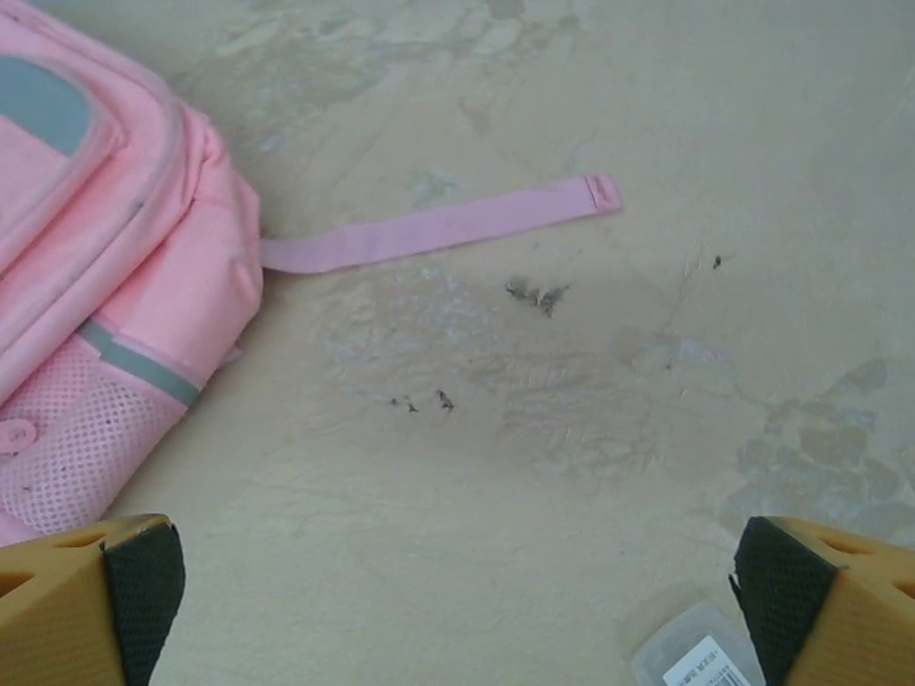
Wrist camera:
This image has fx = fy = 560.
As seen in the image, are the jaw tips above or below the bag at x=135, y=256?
below
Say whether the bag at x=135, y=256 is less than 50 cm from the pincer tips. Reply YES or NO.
YES
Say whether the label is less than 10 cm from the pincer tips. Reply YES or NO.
NO
